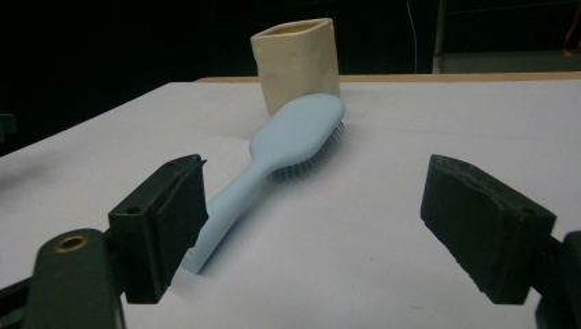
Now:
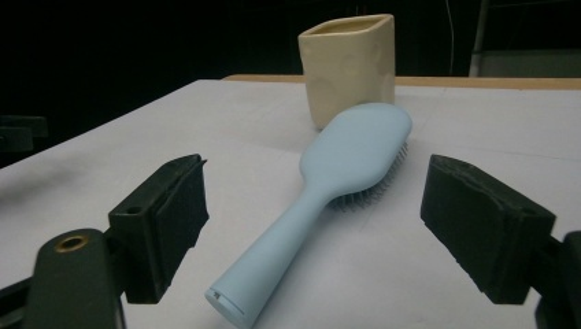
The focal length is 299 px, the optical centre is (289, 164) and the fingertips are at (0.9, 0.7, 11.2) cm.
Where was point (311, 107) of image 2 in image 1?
[266, 101]
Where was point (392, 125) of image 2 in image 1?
[328, 110]
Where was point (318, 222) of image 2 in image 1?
[262, 191]
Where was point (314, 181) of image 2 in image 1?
[259, 157]
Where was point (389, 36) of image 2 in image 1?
[329, 37]
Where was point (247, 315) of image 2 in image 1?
[197, 257]
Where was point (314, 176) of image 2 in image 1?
[260, 153]
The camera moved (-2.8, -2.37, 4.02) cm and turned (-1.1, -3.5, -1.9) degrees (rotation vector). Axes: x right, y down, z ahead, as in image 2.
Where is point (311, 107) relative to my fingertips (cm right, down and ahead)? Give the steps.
Match in image 1: (266, 101)
Lens distortion: small
Without the rotation = (266, 101) rotated by (1.1, 3.5, 1.9) degrees = (286, 95)
Disparity in x = 286 − 311 = -25 px
Pixels from centre = 286 − 289 = -3 px
Depth = (focal length × move right − pixels from centre × move ahead) / disparity = (299 × (-2.8) − (-3) × 4.02) / (-25) = (-837.2 − (-12.06)) / (-25) = -825.14 / (-25) = 33.0 cm
Right of the camera = (x − centre x) × depth / focal length = (311 − 289) × 33.0 / 299 = 2.4 cm
Down from the camera = (y − centre y) × depth / focal length = (107 − 164) × 33.0 / 299 = -6.3 cm
From the fingertips = (right, down, depth) − fingertips = (2.4, -6.3, 33.0) − (0.9, 0.7, 11.2) = (1.5, -7.0, 21.8) cm
Between the fingers? no
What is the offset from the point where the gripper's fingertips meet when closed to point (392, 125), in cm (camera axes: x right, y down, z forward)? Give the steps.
Match in image 1: (328, 110)
Lens distortion: small
Without the rotation = (328, 110) rotated by (1.1, 3.5, 1.9) degrees = (349, 105)
Disparity in x = 349 − 392 = -43 px
Pixels from centre = 349 − 289 = 60 px
Depth = (focal length × move right − pixels from centre × move ahead) / disparity = (299 × (-2.8) − 60 × 4.02) / (-43) = (-837.2 − 241.2) / (-43) = -1078.4 / (-43) = 25.1 cm
Right of the camera = (x − centre x) × depth / focal length = (392 − 289) × 25.1 / 299 = 8.6 cm
Down from the camera = (y − centre y) × depth / focal length = (125 − 164) × 25.1 / 299 = -3.3 cm
From the fingertips = (right, down, depth) − fingertips = (8.6, -3.3, 25.1) − (0.9, 0.7, 11.2) = (7.7, -4.0, 13.9) cm
Between the fingers? no
